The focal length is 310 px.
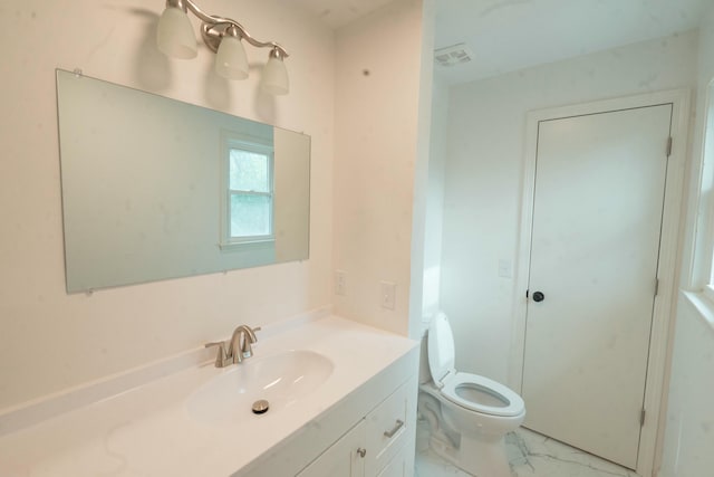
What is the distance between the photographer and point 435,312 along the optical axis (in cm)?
214

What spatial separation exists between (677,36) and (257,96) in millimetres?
2125

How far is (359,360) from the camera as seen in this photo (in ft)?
3.83

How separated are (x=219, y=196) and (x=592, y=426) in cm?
247

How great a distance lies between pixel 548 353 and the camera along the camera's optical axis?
198cm

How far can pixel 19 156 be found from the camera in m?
0.74

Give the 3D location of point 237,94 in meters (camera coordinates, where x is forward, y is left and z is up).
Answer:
(1.17, 0.46, 0.55)

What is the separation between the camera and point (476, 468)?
1722 millimetres

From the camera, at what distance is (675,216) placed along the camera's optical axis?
159cm

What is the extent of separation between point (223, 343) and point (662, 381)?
7.34 ft

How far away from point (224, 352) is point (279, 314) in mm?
324

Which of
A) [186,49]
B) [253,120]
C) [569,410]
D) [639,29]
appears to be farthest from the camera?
[569,410]

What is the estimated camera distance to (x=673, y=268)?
1.60 meters

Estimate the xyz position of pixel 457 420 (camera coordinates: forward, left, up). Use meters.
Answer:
(1.74, -0.58, -1.04)

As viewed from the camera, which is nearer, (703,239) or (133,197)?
(133,197)

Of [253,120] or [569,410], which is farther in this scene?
[569,410]

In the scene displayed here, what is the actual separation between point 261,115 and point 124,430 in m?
1.12

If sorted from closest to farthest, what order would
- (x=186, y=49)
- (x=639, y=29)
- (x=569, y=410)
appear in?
(x=186, y=49) < (x=639, y=29) < (x=569, y=410)

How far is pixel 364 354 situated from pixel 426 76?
120 centimetres

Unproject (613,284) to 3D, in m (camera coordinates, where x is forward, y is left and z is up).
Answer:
(1.78, -1.49, -0.27)

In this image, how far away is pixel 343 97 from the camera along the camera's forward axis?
153 centimetres

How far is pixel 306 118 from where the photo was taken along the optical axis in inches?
56.9

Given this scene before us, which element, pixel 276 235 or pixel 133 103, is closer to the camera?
pixel 133 103
